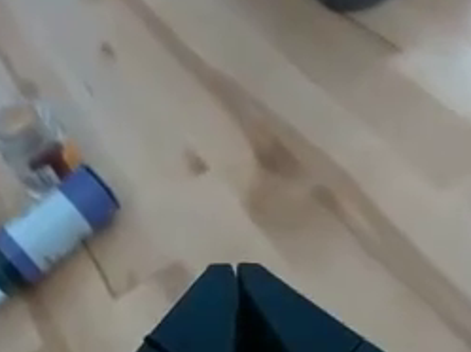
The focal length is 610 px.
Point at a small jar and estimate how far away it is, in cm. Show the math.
Position in the image: (42, 156)
Endpoints: (7, 163), (60, 126)
Size in the image = √((60 - 7)² + (163 - 126)²) = 65 px
Actual size ≈ 3.9 cm
Depth = focal length × actual size / size in the image = 610 × 3.9 / 65 = 36.6 cm
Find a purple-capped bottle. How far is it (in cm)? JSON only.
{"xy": [29, 245], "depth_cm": 33.3}
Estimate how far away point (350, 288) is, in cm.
30.3
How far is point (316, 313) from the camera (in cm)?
8.4
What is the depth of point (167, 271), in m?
0.337
